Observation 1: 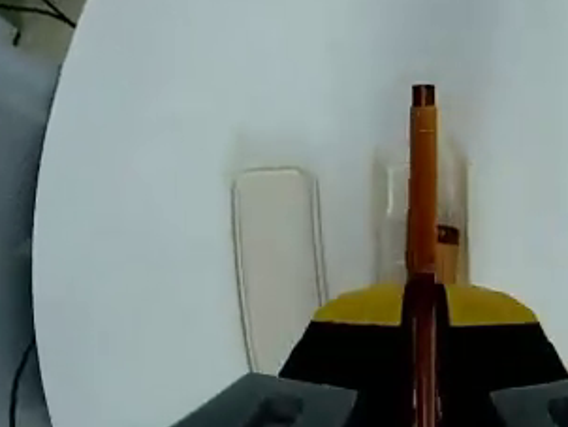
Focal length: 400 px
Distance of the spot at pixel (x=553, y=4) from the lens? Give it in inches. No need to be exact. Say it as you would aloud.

Eight inches

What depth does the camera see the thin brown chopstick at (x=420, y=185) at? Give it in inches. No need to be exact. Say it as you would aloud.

Five inches

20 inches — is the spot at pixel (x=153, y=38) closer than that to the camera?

Yes

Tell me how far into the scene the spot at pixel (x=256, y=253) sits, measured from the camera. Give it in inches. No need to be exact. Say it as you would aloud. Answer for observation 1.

Ten inches

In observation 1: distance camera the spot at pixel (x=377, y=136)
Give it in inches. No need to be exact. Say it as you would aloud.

Nine inches

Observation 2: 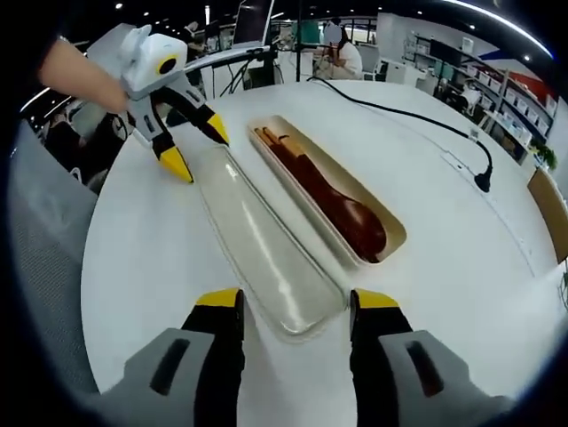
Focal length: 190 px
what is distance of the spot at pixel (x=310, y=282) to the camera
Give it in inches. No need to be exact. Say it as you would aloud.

Five inches

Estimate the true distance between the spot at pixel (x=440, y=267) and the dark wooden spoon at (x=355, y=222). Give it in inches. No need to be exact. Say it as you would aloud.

Four inches

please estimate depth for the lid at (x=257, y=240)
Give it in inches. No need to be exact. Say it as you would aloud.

Six inches

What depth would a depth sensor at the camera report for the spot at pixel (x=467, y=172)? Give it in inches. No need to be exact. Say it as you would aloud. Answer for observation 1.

Eight inches

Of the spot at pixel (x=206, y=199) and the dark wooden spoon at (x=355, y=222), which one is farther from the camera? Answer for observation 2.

The spot at pixel (x=206, y=199)

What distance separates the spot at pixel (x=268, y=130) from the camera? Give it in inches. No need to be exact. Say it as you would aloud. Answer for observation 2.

Ten inches

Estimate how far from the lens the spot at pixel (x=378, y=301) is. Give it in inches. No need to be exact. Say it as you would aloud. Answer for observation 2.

Three inches

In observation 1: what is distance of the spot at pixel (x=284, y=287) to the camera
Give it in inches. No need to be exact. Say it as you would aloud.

Nine inches

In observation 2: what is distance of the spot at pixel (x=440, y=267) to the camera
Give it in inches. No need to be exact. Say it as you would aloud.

Five inches

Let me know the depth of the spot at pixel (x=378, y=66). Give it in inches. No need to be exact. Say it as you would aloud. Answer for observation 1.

Nine inches

